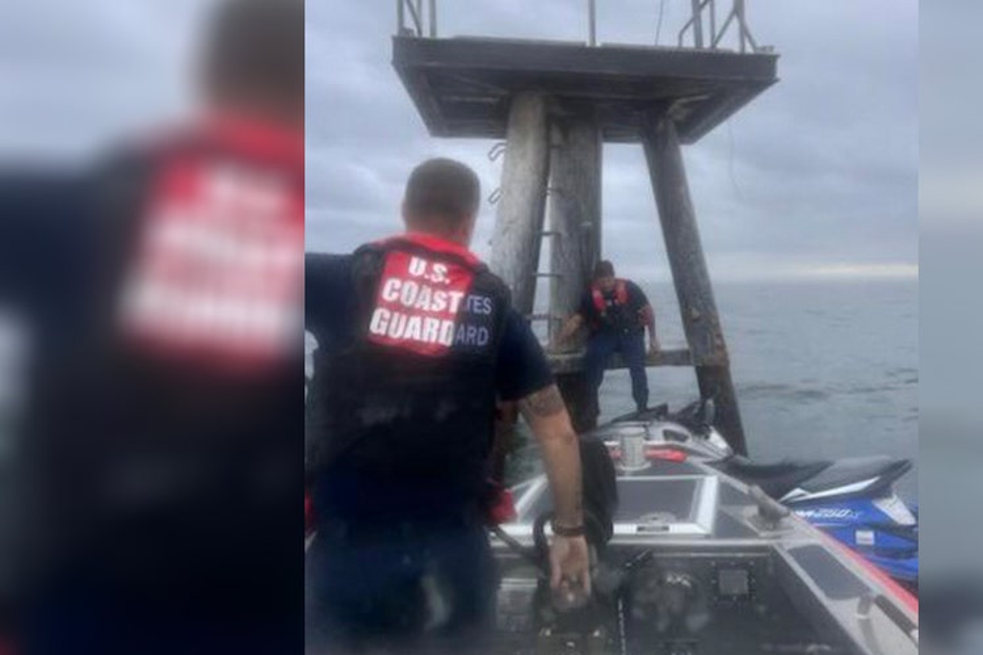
How far does the black t-shirt near 340,309 lie from the point of view of this shot? Use centimetres. Tell me briefly.
Estimated at 302 centimeters.
Estimate, in the real 3D scene, the distance from the man in black shirt near 420,435 to the black t-shirt near 340,309. Use centimetres. Tell me briefly.
Close to 36 centimeters.
How far is the man in black shirt near 420,435 from where the picture was taken? Use centimetres. Tell me briefly.
That's 318 centimeters.
